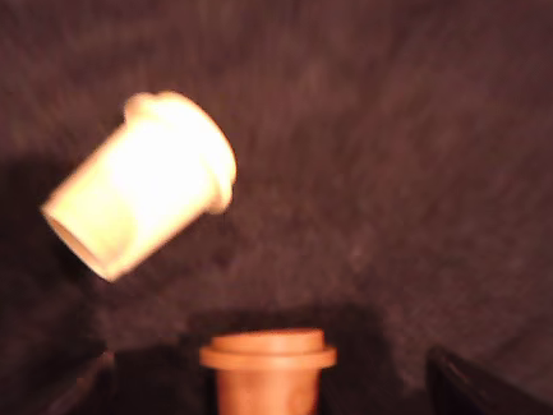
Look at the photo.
depth to the spot at pixel (207,298): 15 centimeters
depth to the worktop at (445,157): 20 centimeters
estimated depth of the spot at pixel (123,358): 14 centimeters
the spot at pixel (137,58) depth beyond the spot at pixel (105,198): 6 centimeters
